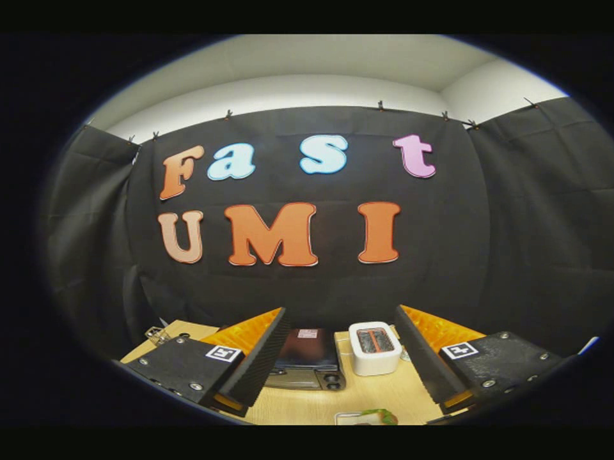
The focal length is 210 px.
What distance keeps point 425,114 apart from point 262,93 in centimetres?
94.1

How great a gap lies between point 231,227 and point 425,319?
81.7 cm

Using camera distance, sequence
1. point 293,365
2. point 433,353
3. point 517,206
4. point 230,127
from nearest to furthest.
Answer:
point 433,353 → point 293,365 → point 517,206 → point 230,127

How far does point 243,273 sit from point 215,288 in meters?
0.174

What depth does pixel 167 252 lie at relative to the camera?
0.853m

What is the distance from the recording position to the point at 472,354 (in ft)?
0.162

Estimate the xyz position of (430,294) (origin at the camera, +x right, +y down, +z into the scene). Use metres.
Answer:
(0.518, 0.320, 0.743)

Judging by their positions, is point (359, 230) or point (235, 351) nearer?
point (235, 351)

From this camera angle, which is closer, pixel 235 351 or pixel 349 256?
pixel 235 351

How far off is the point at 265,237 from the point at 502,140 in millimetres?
1259

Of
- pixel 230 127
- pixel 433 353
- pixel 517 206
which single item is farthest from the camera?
pixel 230 127

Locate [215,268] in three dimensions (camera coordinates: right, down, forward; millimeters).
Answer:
(-401, 180, 829)

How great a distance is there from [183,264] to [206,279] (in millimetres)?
149

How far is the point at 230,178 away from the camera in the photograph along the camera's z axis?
82.7 centimetres

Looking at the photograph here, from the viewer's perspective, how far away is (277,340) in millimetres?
115

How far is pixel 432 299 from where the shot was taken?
0.740 metres

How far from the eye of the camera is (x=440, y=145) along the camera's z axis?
0.786 m

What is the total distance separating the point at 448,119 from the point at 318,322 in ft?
4.409

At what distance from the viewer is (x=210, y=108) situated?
98.0cm

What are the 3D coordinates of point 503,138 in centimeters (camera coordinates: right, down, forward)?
(93.7, -55.7, 58.2)

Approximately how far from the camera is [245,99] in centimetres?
98.1

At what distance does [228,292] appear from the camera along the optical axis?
825 mm

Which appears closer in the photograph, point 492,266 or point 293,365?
point 293,365
